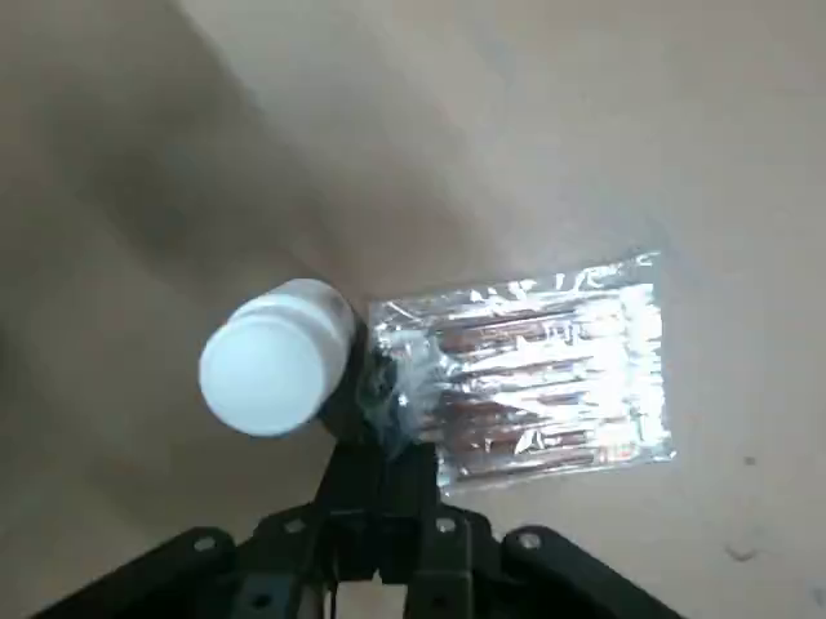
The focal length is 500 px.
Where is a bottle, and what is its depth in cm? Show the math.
Position in the image: (274, 364)
Endpoints: (234, 313), (325, 399)
Size in the image = √((325 - 234)² + (399 - 313)²) = 125 px
Actual size ≈ 2.8 cm
Distance = focal length × actual size / size in the image = 500 × 2.8 / 125 = 11.2 cm
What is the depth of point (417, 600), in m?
0.07
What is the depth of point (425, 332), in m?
0.17
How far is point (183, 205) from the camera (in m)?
0.16
